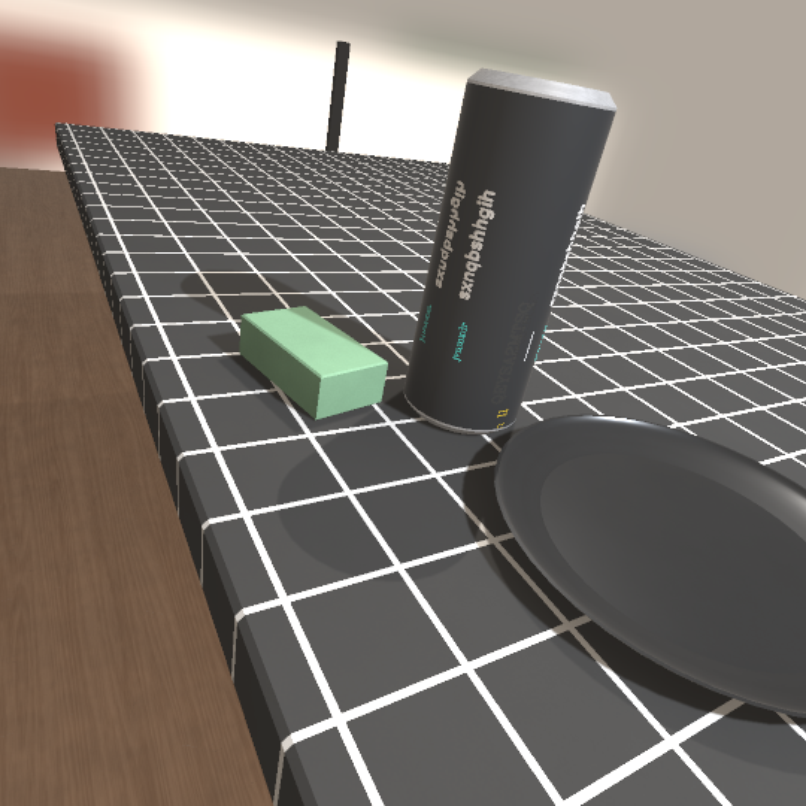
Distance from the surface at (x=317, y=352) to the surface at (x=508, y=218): 9.4 centimetres
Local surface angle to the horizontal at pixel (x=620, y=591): 0°
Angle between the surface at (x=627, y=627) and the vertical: 70°
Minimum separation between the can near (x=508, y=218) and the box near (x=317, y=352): 1.0 centimetres
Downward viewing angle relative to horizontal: 29°
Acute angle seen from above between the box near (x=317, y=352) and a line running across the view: 49°
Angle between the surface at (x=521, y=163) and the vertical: 0°
